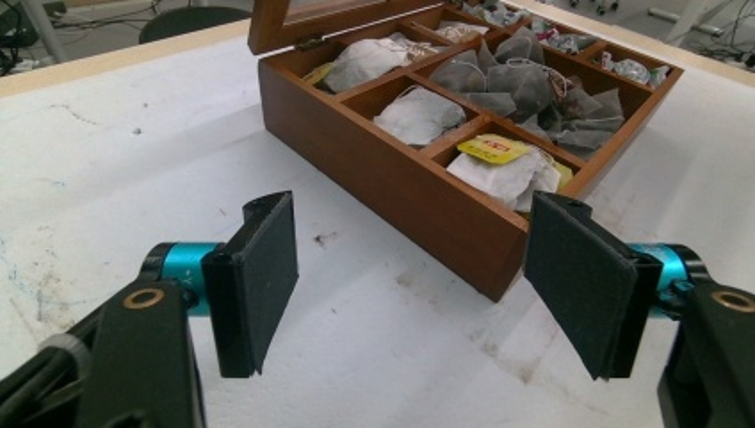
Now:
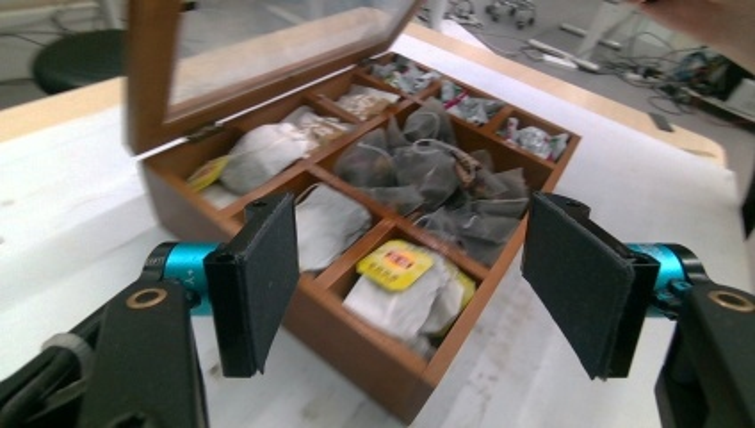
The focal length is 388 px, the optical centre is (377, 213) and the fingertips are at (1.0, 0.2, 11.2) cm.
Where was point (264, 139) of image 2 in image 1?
[365, 50]
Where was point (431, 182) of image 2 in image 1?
[524, 92]
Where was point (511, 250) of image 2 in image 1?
[609, 149]
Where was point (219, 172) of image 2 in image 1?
[325, 75]
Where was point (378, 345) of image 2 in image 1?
[481, 201]
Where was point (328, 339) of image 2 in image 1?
[426, 212]
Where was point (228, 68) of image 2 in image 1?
out of view
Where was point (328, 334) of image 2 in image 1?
[427, 205]
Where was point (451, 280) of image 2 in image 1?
[547, 167]
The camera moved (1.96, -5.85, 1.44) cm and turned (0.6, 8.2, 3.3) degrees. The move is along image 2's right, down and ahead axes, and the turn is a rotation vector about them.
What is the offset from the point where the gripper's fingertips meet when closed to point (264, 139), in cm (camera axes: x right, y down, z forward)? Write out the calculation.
Same point in image 1: (365, 50)
Lens distortion: small
Without the rotation = (365, 50) rotated by (-0.6, -8.2, -3.3) degrees = (300, 55)
Disparity in y = 55 - 139 = -84 px
Pixels from centre = 55 - 213 = -158 px
Depth = (focal length * move down - pixels from centre * move ahead) / disparity = (388 * (-5.85) - (-158) * 1.44) / (-84) = (-2269.8 - (-227.52)) / (-84) = -2042.28 / (-84) = 24.3 cm
Right of the camera = (x - centre x) * depth / focal length = (264 - 377) * 24.3 / 388 = -7.1 cm
Down from the camera = (y - centre y) * depth / focal length = (139 - 213) * 24.3 / 388 = -4.6 cm
From the fingertips = (right, down, depth) - fingertips = (-7.1, -4.6, 24.3) - (1.0, 0.2, 11.2) = (-8.1, -4.8, 13.1) cm
If I closed now, would that point be between the fingertips? no
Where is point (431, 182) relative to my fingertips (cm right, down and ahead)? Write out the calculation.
Same point in image 1: (524, 92)
Lens distortion: small
Without the rotation = (524, 92) rotated by (-0.6, -8.2, -3.3) degrees = (456, 95)
Disparity in y = 95 - 182 = -87 px
Pixels from centre = 95 - 213 = -118 px
Depth = (focal length * move down - pixels from centre * move ahead) / disparity = (388 * (-5.85) - (-118) * 1.44) / (-87) = (-2269.8 - (-169.92)) / (-87) = -2099.88 / (-87) = 24.1 cm
Right of the camera = (x - centre x) * depth / focal length = (431 - 377) * 24.1 / 388 = 3.4 cm
Down from the camera = (y - centre y) * depth / focal length = (182 - 213) * 24.1 / 388 = -1.9 cm
From the fingertips = (right, down, depth) - fingertips = (3.4, -1.9, 24.1) - (1.0, 0.2, 11.2) = (2.4, -2.1, 12.9) cm
If I closed now, would that point be between the fingertips? no
